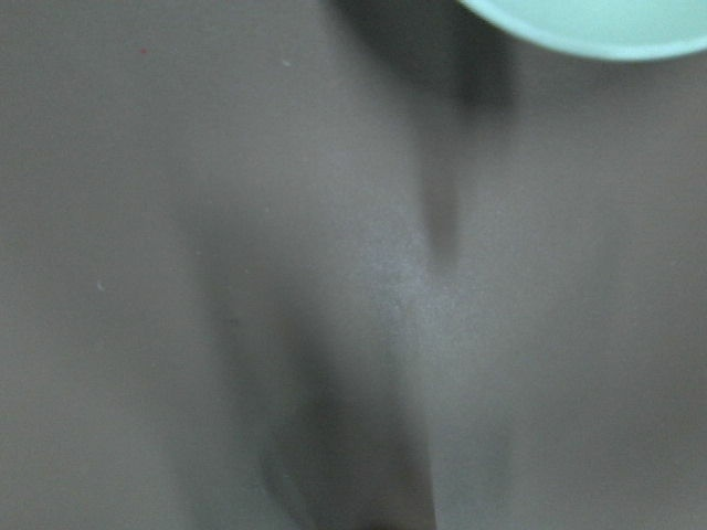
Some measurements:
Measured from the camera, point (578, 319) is 21.6cm away.
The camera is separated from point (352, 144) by 17.9cm.
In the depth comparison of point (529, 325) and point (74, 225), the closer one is point (74, 225).
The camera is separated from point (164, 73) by 16.6cm.
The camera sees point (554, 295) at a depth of 21.1cm.
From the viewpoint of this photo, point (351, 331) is 21.4cm away.
